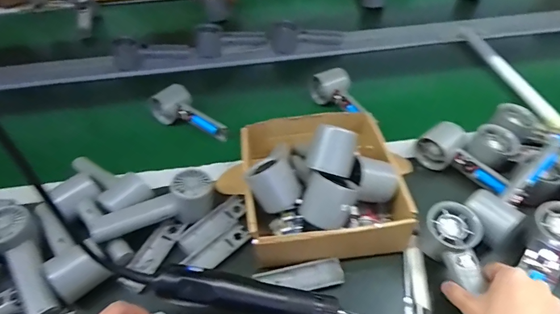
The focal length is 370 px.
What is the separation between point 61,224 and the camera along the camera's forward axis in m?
0.490

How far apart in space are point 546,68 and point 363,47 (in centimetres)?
65.5

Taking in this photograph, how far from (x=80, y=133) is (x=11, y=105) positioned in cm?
14.6

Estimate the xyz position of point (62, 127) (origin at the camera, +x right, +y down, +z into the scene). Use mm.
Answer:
(-473, -65, 795)

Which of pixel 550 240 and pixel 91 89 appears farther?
pixel 91 89

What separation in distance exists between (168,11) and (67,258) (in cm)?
74.4

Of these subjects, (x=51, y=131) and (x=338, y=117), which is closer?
(x=338, y=117)

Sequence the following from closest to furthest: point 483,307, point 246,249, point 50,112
point 483,307 < point 246,249 < point 50,112

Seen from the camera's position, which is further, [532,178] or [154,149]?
[154,149]

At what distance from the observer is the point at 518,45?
3.811 ft

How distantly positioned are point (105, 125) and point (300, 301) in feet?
2.183

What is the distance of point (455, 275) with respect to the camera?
41.4cm

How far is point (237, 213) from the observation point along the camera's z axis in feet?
1.674

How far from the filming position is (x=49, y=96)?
29.31 inches

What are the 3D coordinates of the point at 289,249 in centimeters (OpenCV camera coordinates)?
(1.2, 11.0, 43.2)

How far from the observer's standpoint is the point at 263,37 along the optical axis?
805 mm

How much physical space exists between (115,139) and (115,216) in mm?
508

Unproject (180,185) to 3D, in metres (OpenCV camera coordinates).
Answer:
(-0.129, 0.036, 0.475)

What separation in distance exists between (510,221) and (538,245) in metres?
0.044

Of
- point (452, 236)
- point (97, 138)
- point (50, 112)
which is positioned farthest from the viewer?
point (97, 138)

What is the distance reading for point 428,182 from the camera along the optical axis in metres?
0.554

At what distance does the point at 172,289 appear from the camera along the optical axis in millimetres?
364

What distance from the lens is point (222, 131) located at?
25.20 inches
